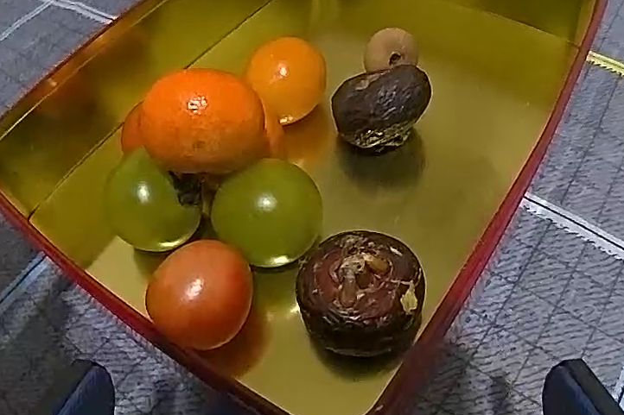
### Which side edge of the image, left or right, would the red-orange tomato-like fruit near (200, 294) reach if pushed sideways along the longest route out?
right

### Pulling a string tight with the mandarin near (200, 119) as the anchor and the small brown nut near (391, 45) as the far end, which way does it stretch in the image, left or right?
right

### Suppose the red-orange tomato-like fruit near (200, 294) and the small brown nut near (391, 45) swapped spots. In the image, which side of the red-orange tomato-like fruit near (200, 294) would the small brown nut near (391, 45) then be on: right or left?
left

### Does the mandarin near (200, 119) appear somewhere other than left of the photo's centre?
no

### If the camera's near clipping plane were pushed steadily outward, which of the dark brown wrinkled fruit near (358, 286) or the small brown nut near (391, 45) would get clipped first?
the dark brown wrinkled fruit

### In a Cartesian frame with y pointing up over the image, would subtracting the y of the red-orange tomato-like fruit near (200, 294) from the y of the mandarin near (200, 119) give a negative or positive number?
positive

